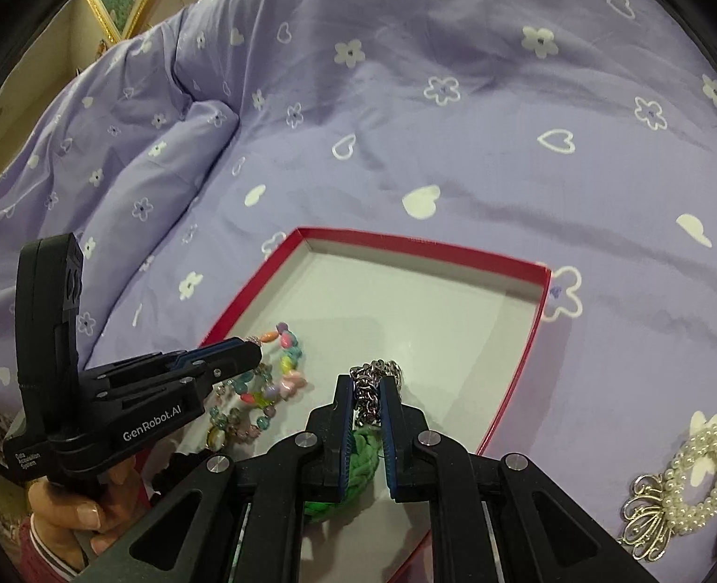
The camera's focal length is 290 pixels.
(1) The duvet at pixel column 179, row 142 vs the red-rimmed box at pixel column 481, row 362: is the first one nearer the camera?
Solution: No
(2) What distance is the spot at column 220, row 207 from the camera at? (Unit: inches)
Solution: Around 16.2 in
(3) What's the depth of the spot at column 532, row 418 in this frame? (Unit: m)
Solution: Around 0.110 m
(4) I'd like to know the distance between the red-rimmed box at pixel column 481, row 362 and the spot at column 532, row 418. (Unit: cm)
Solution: Around 4.1 cm
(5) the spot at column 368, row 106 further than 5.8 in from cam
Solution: Yes
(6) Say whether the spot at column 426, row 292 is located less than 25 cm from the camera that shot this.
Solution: Yes
